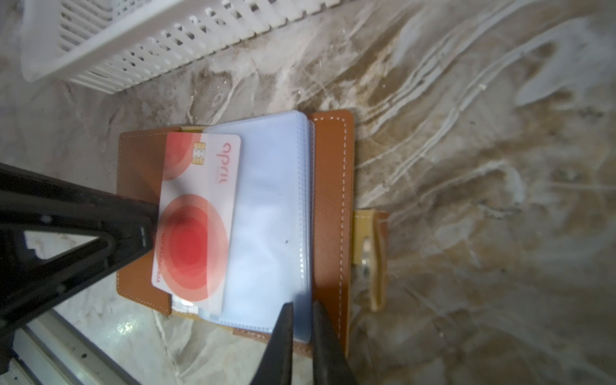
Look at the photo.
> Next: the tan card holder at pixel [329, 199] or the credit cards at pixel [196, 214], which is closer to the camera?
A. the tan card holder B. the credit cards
A
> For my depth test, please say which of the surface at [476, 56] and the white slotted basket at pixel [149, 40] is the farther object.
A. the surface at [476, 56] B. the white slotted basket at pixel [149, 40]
B
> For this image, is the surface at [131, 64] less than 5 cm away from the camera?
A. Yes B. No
B
